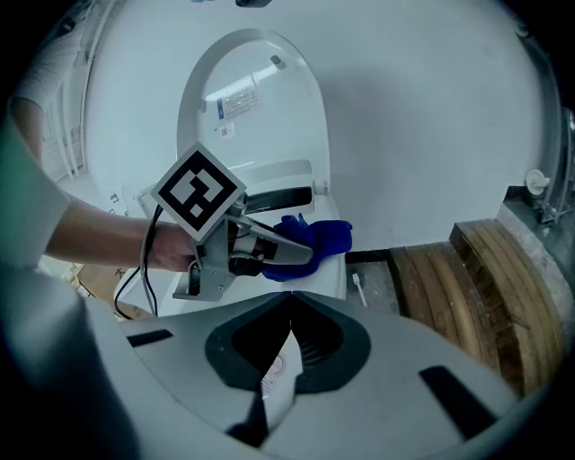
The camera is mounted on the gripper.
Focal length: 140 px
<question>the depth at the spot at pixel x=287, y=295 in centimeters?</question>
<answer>10</answer>
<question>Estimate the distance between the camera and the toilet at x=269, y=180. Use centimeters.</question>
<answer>38</answer>
